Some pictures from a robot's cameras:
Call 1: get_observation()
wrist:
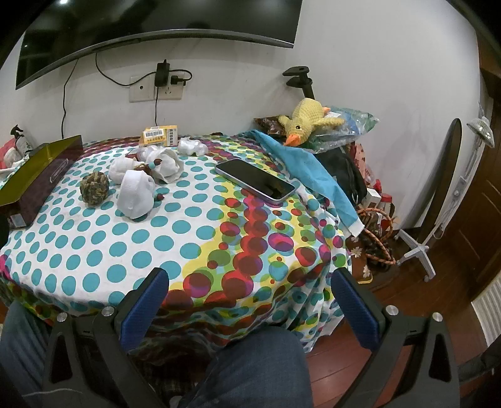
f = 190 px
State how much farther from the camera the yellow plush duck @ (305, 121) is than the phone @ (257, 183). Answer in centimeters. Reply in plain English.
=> Relative to the phone @ (257, 183), the yellow plush duck @ (305, 121) is further back by 7.3 cm.
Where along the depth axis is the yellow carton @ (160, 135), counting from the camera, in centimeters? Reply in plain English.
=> The z-distance from the camera to the yellow carton @ (160, 135) is 35.5 cm.
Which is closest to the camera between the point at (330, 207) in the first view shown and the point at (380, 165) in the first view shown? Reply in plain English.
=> The point at (330, 207) in the first view shown and the point at (380, 165) in the first view shown differ in depth, and the closer of them is the point at (330, 207) in the first view shown.
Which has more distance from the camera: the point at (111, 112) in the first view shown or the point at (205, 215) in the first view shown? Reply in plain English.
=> Of the point at (205, 215) in the first view shown and the point at (111, 112) in the first view shown, the one with the larger depth is the point at (111, 112) in the first view shown.
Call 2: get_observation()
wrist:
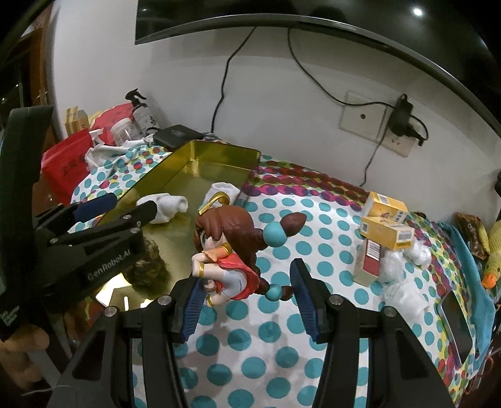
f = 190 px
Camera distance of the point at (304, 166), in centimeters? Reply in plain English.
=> Measured from the camera, the point at (304, 166) is 43.9 cm away.
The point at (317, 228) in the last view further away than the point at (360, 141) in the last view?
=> no
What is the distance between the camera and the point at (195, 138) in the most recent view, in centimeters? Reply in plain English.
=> The camera is separated from the point at (195, 138) in the most recent view by 46.6 cm.
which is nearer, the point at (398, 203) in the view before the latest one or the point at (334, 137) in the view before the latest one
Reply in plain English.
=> Between the point at (398, 203) in the view before the latest one and the point at (334, 137) in the view before the latest one, the one closer to the camera is the point at (334, 137) in the view before the latest one.
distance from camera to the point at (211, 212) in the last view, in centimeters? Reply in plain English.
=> From where the picture was taken, the point at (211, 212) in the last view is about 11.2 cm away.
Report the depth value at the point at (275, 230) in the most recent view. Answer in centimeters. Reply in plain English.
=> Seen from the camera, the point at (275, 230) in the most recent view lies at a depth of 8.6 cm.
